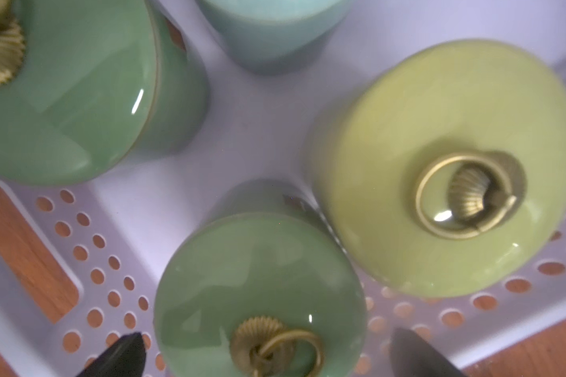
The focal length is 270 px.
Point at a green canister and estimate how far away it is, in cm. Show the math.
Pixel: (259, 303)
Opposite edges: (169, 369), (349, 263)
Size in pixels = √((349 − 169)² + (369 − 263)²) = 209 px
True size ≈ 7.7 cm
Distance from the camera = focal length × true size / size in pixels = 270 × 7.7 / 209 = 9.9 cm
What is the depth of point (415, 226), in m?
0.085
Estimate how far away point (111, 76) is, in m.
0.083
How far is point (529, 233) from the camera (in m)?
0.086
